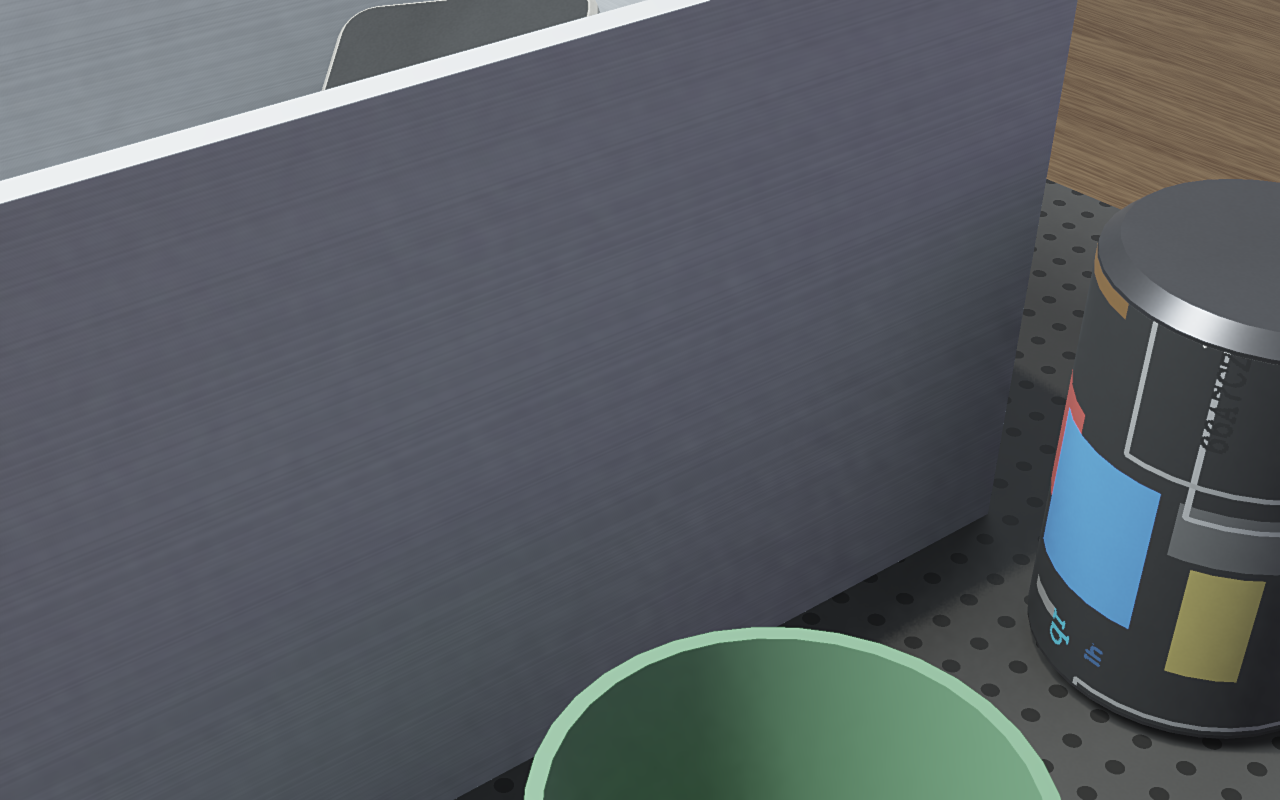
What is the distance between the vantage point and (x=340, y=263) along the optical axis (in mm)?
305

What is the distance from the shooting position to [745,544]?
16.48 inches

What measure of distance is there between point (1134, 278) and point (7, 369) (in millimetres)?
222

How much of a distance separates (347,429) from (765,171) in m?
0.100

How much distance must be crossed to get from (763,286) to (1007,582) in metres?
0.127

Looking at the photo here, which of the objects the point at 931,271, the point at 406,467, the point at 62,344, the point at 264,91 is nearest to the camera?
the point at 62,344

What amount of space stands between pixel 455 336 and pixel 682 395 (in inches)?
2.59

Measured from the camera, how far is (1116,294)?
37.5 centimetres

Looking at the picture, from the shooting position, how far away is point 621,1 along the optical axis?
52.5 centimetres

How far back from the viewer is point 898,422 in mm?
435

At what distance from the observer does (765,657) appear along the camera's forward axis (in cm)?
32.4

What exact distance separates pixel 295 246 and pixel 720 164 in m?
0.093

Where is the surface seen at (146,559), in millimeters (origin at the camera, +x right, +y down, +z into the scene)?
(-84, 27, 308)

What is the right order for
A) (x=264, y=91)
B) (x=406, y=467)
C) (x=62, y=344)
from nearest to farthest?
(x=62, y=344) → (x=406, y=467) → (x=264, y=91)

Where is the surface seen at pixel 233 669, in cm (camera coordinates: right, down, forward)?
(-7.5, 5.0, 33.4)

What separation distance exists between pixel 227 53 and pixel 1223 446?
285 mm

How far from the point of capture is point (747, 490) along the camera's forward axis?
40.9 cm

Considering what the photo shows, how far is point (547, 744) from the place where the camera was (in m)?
0.300

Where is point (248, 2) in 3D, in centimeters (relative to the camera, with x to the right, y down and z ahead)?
(-10.7, -10.8, 49.2)

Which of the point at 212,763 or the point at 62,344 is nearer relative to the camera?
the point at 62,344

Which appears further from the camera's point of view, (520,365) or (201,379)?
(520,365)

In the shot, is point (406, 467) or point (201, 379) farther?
point (406, 467)

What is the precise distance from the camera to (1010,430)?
515 mm
